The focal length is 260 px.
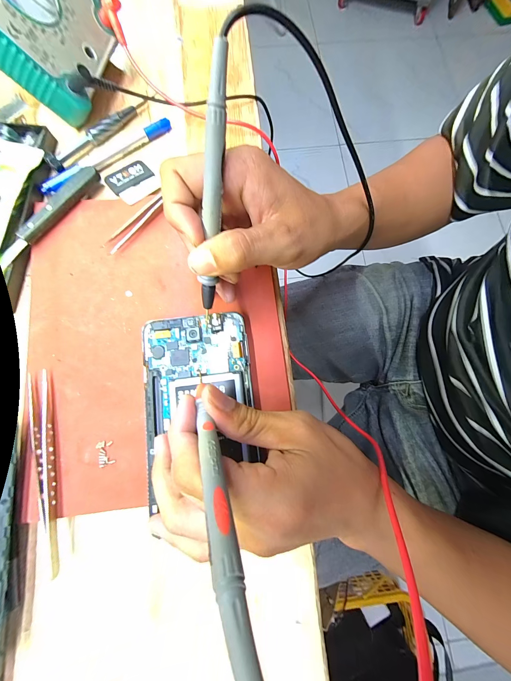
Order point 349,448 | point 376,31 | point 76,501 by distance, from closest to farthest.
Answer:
point 349,448, point 76,501, point 376,31

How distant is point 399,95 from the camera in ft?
4.836

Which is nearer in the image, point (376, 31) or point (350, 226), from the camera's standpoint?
point (350, 226)

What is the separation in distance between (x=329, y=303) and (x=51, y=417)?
12.30 inches

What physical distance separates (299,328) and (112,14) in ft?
1.127

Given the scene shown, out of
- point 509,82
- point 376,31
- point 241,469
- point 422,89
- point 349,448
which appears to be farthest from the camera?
point 422,89

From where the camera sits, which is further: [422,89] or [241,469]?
[422,89]

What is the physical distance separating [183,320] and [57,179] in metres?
0.175

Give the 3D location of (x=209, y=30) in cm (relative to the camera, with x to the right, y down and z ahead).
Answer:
(-4.9, -33.5, 27.9)

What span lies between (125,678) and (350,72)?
2123mm

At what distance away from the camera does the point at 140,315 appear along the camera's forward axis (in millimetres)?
204

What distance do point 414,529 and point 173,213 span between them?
0.230 m

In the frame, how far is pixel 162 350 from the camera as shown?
193 millimetres

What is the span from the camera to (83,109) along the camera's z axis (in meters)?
0.228

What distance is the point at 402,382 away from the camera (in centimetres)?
33.4

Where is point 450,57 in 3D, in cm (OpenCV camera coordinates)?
(107.8, -156.5, 142.8)

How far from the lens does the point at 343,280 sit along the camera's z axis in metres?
0.367

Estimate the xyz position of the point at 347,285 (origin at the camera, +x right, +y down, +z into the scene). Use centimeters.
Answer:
(12.8, -7.7, 35.9)

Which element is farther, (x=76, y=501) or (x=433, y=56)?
(x=433, y=56)

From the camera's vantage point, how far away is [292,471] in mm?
122

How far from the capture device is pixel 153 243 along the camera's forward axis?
0.715 feet

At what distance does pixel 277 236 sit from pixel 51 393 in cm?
19.4

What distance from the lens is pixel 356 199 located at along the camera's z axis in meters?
0.200
